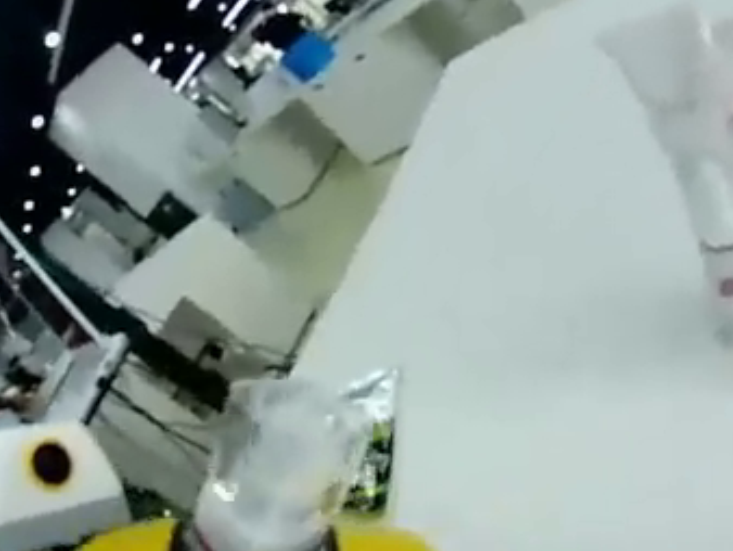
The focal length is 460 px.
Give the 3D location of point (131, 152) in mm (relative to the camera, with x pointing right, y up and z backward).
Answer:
(-2182, 1241, -3829)

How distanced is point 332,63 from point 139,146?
2.322 meters

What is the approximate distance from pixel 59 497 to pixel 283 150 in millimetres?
3670

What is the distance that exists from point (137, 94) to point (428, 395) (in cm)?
469.7

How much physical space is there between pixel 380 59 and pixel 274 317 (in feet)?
5.147

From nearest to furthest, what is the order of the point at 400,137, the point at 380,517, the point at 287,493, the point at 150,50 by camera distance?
the point at 287,493 < the point at 380,517 < the point at 400,137 < the point at 150,50

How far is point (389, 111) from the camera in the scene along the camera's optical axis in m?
2.672

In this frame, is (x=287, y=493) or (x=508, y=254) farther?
(x=508, y=254)

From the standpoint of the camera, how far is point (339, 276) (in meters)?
2.376

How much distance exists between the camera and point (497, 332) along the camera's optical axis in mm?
373

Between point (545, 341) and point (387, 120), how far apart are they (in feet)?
8.542

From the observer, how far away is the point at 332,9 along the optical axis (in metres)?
5.042

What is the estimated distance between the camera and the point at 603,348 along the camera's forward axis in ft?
0.950

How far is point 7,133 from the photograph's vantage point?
10.672 ft

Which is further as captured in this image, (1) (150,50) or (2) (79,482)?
(1) (150,50)

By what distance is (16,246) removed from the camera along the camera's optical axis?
1.429 ft

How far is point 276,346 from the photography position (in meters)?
2.101

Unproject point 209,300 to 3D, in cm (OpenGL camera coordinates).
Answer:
(-68.9, -10.6, -191.2)

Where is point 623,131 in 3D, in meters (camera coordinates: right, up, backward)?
(0.283, 0.156, -0.414)

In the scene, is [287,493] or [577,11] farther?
[577,11]

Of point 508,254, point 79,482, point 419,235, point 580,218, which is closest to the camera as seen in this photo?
point 79,482

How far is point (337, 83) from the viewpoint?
103.60 inches

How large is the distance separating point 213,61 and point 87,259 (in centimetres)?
280.6
